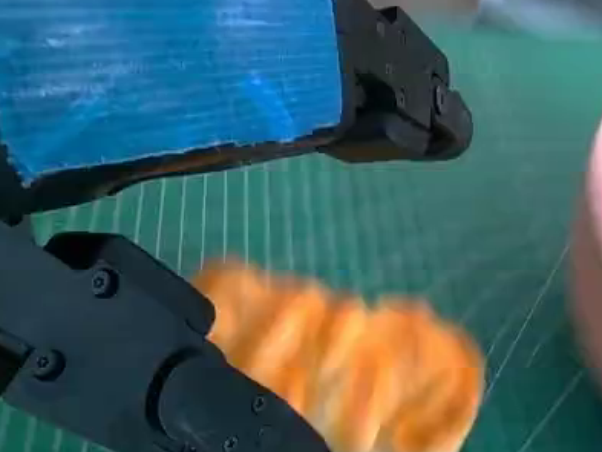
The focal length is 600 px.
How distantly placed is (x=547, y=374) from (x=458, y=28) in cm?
22.8

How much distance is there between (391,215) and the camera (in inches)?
11.29

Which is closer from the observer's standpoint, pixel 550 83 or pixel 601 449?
pixel 601 449

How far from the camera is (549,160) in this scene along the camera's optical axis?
315 mm

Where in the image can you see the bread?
(359, 374)

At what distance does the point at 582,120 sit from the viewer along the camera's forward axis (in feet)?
1.100

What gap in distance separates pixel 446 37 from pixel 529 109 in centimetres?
7.2

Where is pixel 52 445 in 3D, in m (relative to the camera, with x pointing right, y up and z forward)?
(-0.088, -0.078, 0.219)

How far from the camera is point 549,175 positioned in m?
0.308

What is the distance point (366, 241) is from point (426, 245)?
28 mm

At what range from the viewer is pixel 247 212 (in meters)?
0.283

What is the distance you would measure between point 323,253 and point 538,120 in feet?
0.511

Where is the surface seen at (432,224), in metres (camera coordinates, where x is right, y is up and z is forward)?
(0.064, 0.001, 0.286)

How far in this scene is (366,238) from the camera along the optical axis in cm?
27.8

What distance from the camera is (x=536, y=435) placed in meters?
0.228

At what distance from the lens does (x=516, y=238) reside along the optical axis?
283 millimetres
